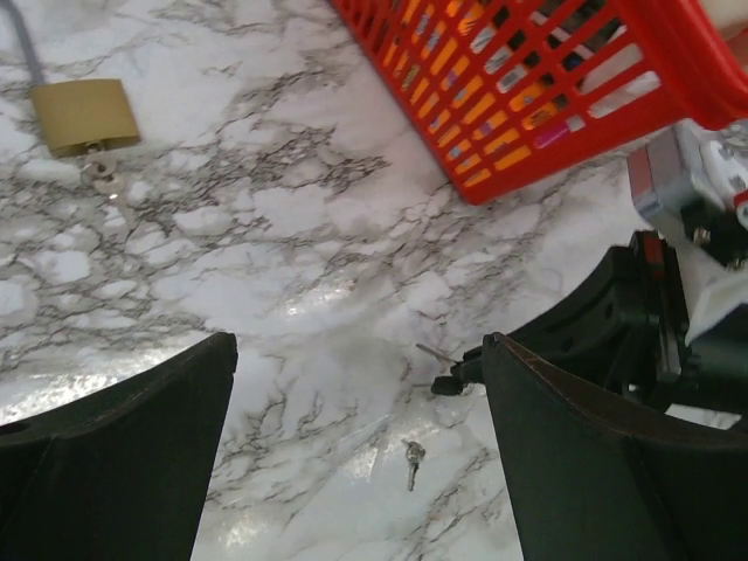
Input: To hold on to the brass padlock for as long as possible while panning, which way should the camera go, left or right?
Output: left
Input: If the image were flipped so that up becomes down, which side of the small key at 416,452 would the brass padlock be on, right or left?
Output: left
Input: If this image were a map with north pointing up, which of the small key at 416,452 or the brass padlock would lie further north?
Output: the brass padlock
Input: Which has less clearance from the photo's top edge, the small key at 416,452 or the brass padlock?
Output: the brass padlock
